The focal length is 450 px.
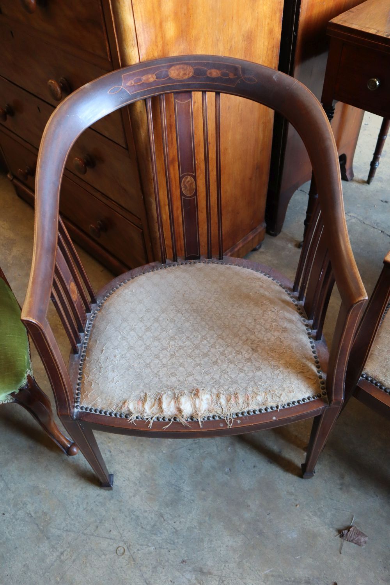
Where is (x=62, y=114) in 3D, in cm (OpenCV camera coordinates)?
(-26, -35, 89)

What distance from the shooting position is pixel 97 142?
1.28 m

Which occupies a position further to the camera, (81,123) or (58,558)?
(58,558)

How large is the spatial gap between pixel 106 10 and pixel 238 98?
0.45m

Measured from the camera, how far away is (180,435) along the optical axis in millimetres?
914

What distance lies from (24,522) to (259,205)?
1233 millimetres

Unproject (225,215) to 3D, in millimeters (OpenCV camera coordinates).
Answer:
(101, -256, 1506)

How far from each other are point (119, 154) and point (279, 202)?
73 centimetres

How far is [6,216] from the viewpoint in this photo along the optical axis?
6.84 feet

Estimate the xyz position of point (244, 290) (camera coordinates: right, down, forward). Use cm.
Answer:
(12, 0, 109)

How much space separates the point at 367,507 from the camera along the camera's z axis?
117 centimetres

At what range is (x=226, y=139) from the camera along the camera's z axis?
1.32 metres

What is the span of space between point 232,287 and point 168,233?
0.34 metres

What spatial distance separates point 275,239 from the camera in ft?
6.12

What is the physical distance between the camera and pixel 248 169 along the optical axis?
4.83ft

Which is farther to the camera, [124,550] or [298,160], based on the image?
[298,160]

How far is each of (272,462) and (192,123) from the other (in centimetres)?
92

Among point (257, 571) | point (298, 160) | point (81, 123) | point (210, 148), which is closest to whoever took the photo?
point (81, 123)

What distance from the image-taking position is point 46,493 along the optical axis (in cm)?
124

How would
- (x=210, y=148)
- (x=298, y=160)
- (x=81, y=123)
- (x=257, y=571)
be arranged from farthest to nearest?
(x=298, y=160), (x=210, y=148), (x=257, y=571), (x=81, y=123)

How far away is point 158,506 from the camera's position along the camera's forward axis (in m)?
1.20

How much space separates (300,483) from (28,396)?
747 mm

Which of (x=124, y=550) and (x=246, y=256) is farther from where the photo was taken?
(x=246, y=256)
